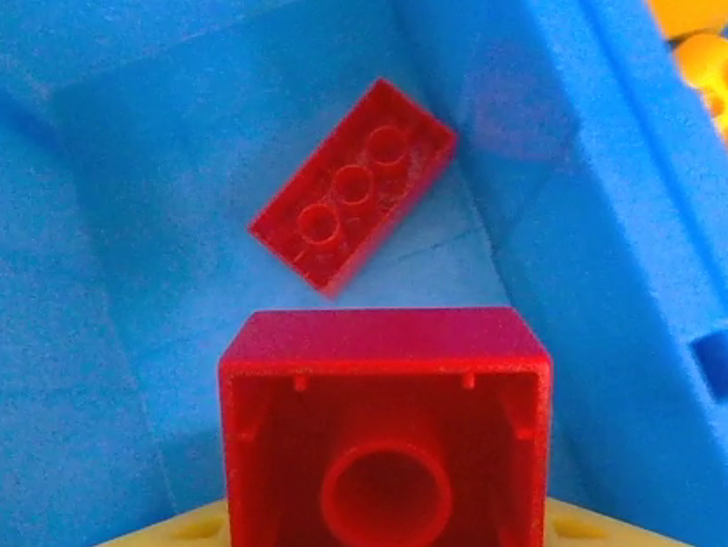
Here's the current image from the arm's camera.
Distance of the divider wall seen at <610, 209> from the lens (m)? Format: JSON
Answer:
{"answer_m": 0.119}
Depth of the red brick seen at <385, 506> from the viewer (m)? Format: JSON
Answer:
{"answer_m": 0.072}
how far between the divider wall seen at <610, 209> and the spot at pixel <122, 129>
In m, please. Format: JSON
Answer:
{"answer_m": 0.181}
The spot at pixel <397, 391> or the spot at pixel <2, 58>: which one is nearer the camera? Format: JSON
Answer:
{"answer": "spot at pixel <397, 391>"}
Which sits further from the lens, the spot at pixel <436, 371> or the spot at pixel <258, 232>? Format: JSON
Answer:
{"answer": "spot at pixel <258, 232>"}
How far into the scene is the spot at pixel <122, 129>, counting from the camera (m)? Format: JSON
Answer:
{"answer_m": 0.241}
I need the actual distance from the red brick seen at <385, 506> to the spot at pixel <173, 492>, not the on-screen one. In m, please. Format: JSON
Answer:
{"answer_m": 0.168}
